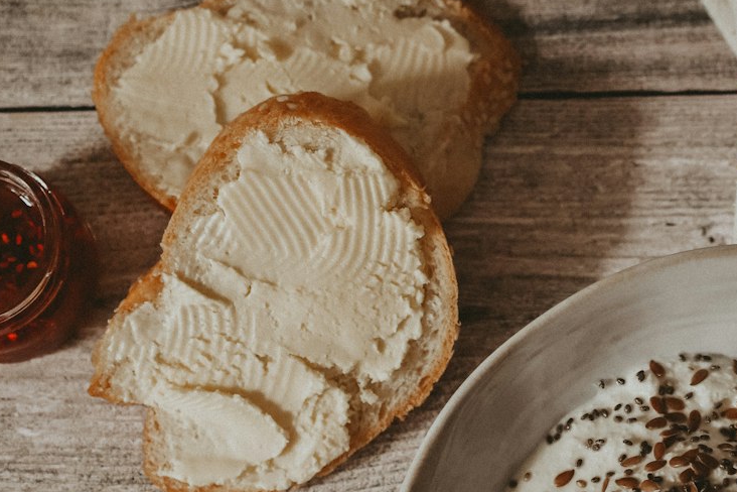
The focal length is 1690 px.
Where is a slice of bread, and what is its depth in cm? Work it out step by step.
Location: (304, 53)
Edges: (93, 81), (516, 66)
Size in the image = √((516 - 93)² + (81 - 66)²) = 423 px
Real size ≈ 11.3 cm
Distance = focal length · real size / size in the image = 1690 · 11.3 / 423 = 45.1 cm
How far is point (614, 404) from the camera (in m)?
0.416
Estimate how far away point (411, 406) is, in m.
0.440
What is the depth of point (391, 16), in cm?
45.4
